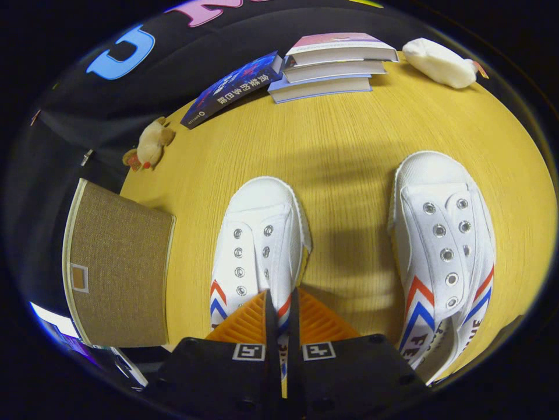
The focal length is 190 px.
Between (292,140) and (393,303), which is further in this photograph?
(292,140)

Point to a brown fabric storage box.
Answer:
(118,268)

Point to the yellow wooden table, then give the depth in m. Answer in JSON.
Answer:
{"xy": [349, 146], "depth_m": 0.195}

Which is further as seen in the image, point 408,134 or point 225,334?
point 408,134

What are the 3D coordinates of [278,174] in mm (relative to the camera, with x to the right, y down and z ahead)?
(-2, -48, 225)

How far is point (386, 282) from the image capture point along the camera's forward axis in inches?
5.17

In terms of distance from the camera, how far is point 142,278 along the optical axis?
211mm

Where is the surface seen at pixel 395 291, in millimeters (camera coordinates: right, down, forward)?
(96, 77, 124)

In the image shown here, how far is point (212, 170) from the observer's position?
0.290 meters

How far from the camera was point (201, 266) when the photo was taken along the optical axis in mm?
228

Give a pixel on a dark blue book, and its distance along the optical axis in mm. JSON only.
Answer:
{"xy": [232, 87], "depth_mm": 284}

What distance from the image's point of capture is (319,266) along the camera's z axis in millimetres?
165

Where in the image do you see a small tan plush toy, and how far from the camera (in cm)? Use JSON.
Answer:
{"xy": [151, 144], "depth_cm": 40.6}

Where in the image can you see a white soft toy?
[439,61]

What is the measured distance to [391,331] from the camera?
0.110m

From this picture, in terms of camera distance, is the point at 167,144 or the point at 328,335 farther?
the point at 167,144

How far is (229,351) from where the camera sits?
2.29 inches

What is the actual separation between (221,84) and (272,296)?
1.573 ft

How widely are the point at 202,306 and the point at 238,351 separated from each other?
0.184 meters

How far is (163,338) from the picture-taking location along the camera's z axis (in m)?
0.206

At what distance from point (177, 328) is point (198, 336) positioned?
0.053 metres

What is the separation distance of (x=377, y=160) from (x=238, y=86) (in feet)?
0.959
